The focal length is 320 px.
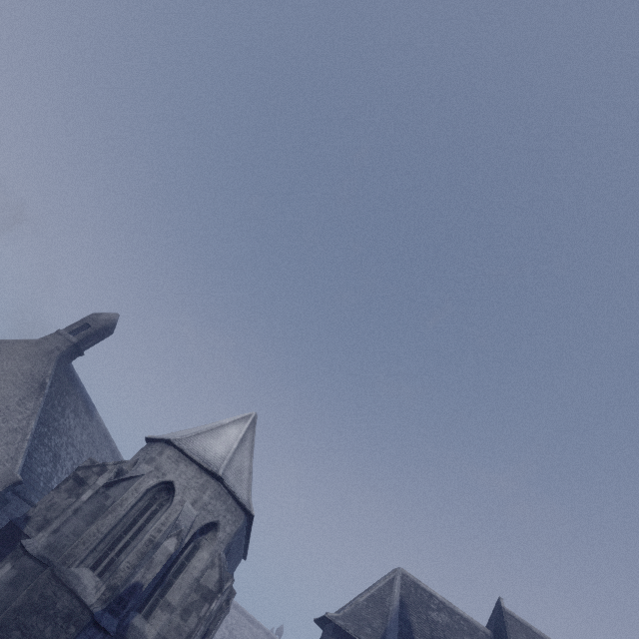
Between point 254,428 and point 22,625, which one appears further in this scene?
point 254,428

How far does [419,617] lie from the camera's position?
17266mm

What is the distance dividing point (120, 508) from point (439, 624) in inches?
701

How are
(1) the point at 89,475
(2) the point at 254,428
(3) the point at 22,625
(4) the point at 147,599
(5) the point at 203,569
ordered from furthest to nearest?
1. (2) the point at 254,428
2. (1) the point at 89,475
3. (5) the point at 203,569
4. (4) the point at 147,599
5. (3) the point at 22,625

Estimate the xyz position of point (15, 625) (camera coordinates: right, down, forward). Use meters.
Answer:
(-9.39, 9.45, 9.87)

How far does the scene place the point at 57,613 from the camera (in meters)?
10.2

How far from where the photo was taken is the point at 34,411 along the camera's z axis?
17.4 meters

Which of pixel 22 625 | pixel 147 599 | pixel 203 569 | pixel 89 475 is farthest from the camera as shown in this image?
pixel 89 475

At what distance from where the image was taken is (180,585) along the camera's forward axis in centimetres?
1251

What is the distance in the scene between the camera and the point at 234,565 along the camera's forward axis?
63.8ft

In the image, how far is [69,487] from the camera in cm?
1391

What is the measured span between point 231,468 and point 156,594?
493 cm

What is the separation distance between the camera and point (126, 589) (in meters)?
10.3

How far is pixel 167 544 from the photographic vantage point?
37.1ft

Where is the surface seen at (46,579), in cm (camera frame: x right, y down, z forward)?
(-907, 864, 1061)

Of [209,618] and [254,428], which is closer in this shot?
[209,618]

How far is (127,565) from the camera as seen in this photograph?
37.7ft

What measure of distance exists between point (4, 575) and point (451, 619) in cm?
2128

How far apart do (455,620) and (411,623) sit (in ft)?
12.0

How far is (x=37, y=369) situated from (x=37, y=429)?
3696mm

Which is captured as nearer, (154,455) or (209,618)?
(209,618)

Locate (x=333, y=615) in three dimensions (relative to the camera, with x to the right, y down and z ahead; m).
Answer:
(0.76, 15.56, 16.80)

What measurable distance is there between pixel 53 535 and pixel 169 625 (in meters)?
5.37
